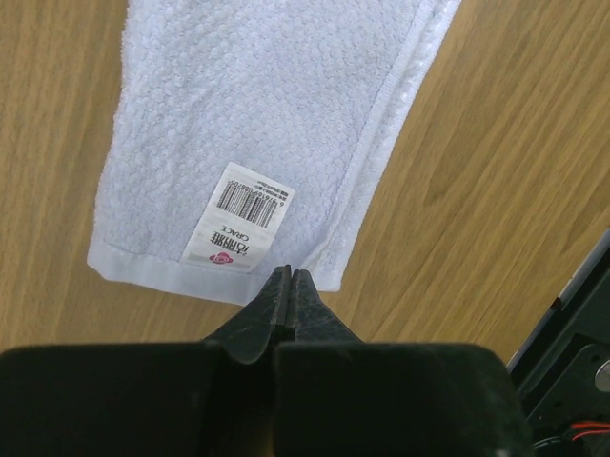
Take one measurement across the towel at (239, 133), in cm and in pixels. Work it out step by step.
Physical size ≈ 12.0 cm
Endpoints: (116, 114), (388, 158)
Size in pixels = √((388 - 116)² + (158 - 114)²) = 276 px
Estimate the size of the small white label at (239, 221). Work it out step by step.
Physical size ≈ 5.0 cm
Endpoints: (217, 267), (263, 176)
Size in pixels = √((263 - 217)² + (267 - 176)²) = 102 px
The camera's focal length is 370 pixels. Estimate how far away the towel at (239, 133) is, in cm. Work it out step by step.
Depth = focal length × physical size / size in pixels = 370 × 12.0 / 276 = 16.1 cm
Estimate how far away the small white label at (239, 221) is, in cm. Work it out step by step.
Depth = focal length × physical size / size in pixels = 370 × 5.0 / 102 = 18.1 cm
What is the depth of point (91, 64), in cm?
14.7
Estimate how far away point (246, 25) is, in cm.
14.7
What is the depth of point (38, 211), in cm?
16.4
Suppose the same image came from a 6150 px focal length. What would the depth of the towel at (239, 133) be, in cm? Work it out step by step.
Depth = focal length × physical size / size in pixels = 6150 × 12.0 / 276 = 267.4 cm
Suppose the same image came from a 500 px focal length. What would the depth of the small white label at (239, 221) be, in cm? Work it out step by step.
Depth = focal length × physical size / size in pixels = 500 × 5.0 / 102 = 24.5 cm
